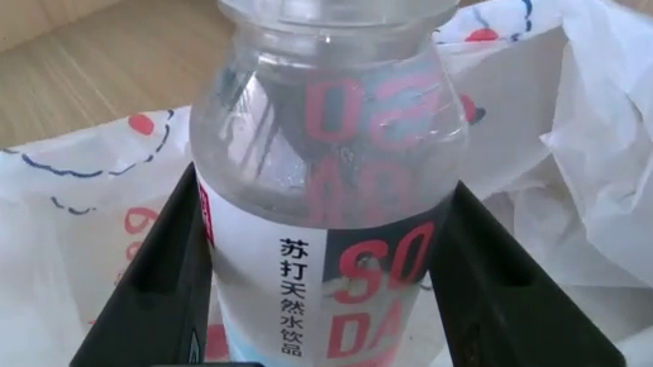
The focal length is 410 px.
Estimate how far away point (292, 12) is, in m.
0.066
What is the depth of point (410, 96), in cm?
7.3
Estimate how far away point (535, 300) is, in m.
0.075
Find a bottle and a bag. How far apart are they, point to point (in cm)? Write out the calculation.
Bottle: at (330, 123), depth ≈ 7.2 cm
Bag: at (563, 65), depth ≈ 18.1 cm
Difference across the image ≈ 12.6 cm
Depth difference = 18.1 - 7.2 = 10.9 cm
Straight-line distance = sqrt(difference across the image^2 + depth difference^2) = sqrt(12.6^2 + 10.9^2) = 16.7 cm
